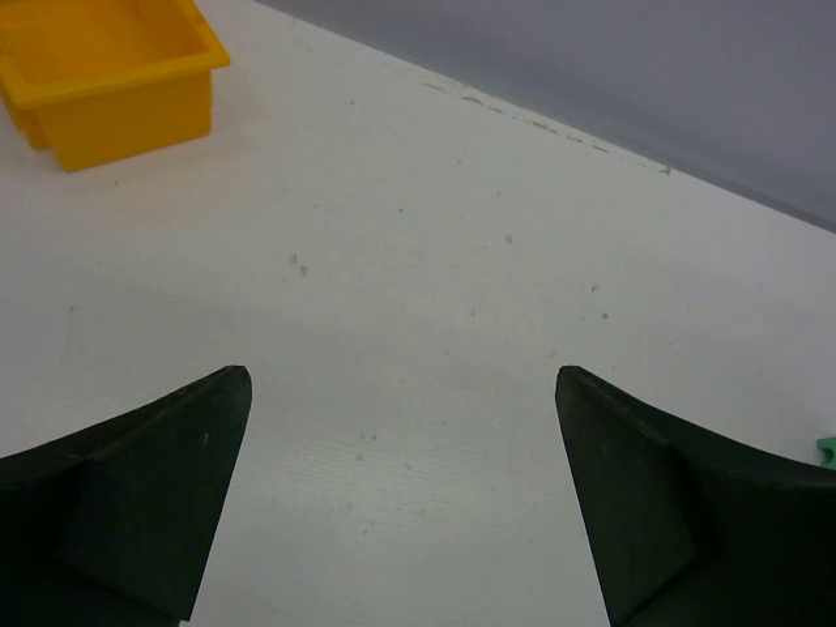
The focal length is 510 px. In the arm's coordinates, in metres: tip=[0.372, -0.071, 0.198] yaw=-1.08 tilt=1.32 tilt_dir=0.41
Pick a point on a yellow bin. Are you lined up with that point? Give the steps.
Yellow bin: pixel (106, 81)
Where the gripper would land if lowered vertically: (308, 492)
Offset right in the image: about -0.151 m
Offset up in the image: about 0.212 m
Image right, in the arm's axes = (cos(yaw), sin(yaw)) = (cos(-1.08), sin(-1.08)) = (0.471, -0.882)
Image up, in the arm's axes = (-sin(yaw), cos(yaw)) = (0.882, 0.471)
Move = offset right * image right + offset up * image up = -0.151 * (0.471, -0.882) + 0.212 * (0.882, 0.471) = (0.116, 0.233) m
Goal = tip + move = (0.372, -0.071) + (0.116, 0.233) = (0.488, 0.162) m
Length of the move = sqrt(0.116^2 + 0.233^2) = 0.260 m
Lined up (within 0.02 m)? 0.260 >= 0.02, so no
